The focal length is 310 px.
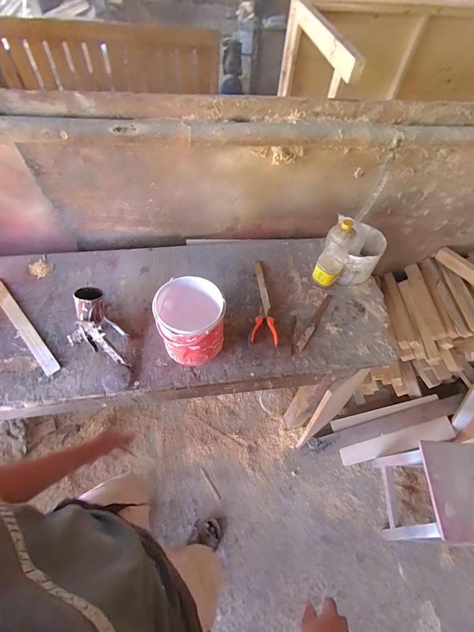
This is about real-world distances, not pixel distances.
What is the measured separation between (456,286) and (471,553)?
47.18 inches

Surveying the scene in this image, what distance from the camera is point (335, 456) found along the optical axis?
151.5cm

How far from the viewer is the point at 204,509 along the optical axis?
137.9 centimetres

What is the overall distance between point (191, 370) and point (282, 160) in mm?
711

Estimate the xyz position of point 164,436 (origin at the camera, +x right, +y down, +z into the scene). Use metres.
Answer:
(-0.365, 0.605, 1.545)

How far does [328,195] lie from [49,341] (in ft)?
3.542

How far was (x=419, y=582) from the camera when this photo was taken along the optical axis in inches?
50.31

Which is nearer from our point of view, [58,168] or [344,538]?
[58,168]

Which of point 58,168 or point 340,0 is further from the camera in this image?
point 340,0

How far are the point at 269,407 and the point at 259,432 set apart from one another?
0.144 meters

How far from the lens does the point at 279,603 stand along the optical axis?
1.217m

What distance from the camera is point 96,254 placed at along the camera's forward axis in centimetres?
113.8

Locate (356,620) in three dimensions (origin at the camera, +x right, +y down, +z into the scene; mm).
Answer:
(466, 1191, 1206)

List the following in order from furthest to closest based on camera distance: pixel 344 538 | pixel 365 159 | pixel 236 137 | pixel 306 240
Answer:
pixel 344 538
pixel 306 240
pixel 365 159
pixel 236 137

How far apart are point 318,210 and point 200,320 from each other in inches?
26.84

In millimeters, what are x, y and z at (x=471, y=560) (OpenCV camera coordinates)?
(1025, 1067, 1344)

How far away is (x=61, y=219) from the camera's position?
1137 mm

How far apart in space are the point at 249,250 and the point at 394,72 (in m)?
1.366

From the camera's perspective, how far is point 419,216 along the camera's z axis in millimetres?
1307

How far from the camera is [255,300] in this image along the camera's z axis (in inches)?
41.11

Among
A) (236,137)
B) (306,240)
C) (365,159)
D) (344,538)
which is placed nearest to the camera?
(236,137)

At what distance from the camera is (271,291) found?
3.497ft
